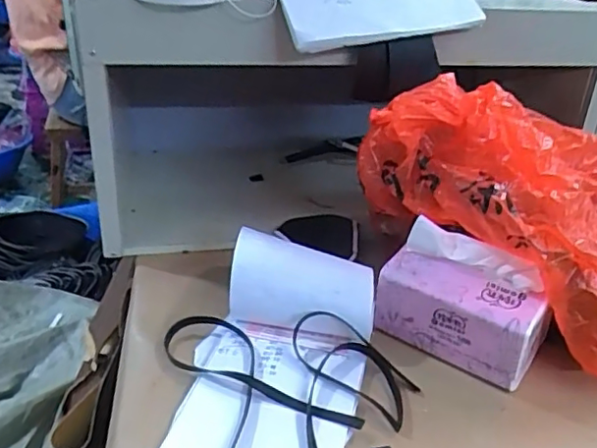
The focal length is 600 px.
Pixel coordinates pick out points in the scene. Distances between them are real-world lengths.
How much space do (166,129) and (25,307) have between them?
0.405 m

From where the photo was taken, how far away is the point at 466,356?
0.512 m

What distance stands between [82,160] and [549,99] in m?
1.911

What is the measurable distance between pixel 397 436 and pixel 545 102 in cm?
47.5

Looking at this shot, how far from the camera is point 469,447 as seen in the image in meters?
0.453

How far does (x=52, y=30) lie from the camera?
4.428ft

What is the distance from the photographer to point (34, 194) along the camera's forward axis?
2126mm

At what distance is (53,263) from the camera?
1.530 meters

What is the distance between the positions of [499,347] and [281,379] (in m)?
0.183

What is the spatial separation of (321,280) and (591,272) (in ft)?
0.750

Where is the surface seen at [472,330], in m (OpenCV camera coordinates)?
(0.146, 0.090, 0.491)

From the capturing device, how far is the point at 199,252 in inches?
26.95

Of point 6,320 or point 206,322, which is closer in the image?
point 206,322

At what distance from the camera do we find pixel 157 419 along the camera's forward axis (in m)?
0.466

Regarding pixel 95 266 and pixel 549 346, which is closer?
pixel 549 346

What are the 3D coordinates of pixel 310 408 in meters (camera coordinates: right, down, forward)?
(0.010, 0.147, 0.472)

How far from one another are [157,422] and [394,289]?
228 millimetres

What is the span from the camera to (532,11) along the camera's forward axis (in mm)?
659

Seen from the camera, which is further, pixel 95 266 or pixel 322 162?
pixel 95 266

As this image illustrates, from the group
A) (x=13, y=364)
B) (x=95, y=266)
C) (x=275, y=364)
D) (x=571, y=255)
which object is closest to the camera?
(x=571, y=255)

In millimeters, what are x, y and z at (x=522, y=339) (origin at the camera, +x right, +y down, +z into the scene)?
(178, 91, 460)

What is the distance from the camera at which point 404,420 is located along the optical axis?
47.3 centimetres

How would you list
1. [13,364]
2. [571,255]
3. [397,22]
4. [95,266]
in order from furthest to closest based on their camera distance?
[95,266]
[13,364]
[397,22]
[571,255]
